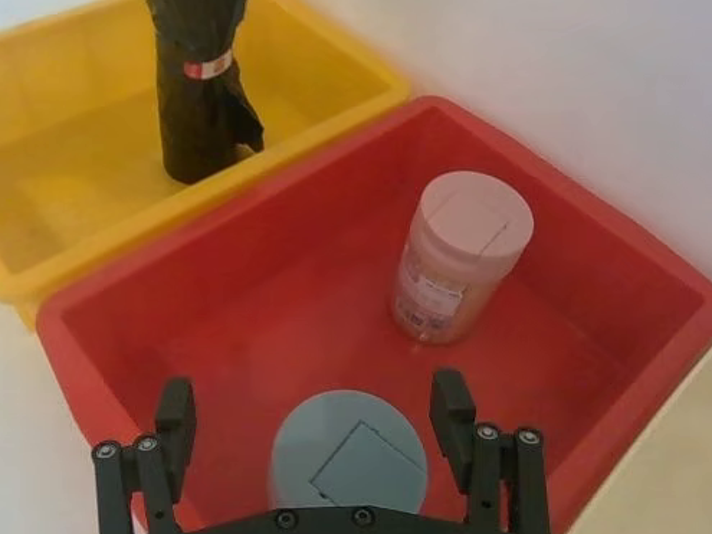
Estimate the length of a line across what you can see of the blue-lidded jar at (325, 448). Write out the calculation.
True size: about 4.7 cm
Endpoints: (273, 447), (424, 452)
Size in pixels = sqrt((424 - 273)^2 + (452 - 447)^2) = 151 px
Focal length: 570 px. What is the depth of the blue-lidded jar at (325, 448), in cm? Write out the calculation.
Distance from the camera = focal length * true size / size in pixels = 570 * 4.7 / 151 = 17.7 cm
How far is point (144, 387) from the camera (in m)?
0.270
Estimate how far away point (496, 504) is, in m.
0.130
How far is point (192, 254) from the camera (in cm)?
24.5
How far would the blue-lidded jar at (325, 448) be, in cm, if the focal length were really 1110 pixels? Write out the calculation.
Distance from the camera = focal length * true size / size in pixels = 1110 * 4.7 / 151 = 34.5 cm
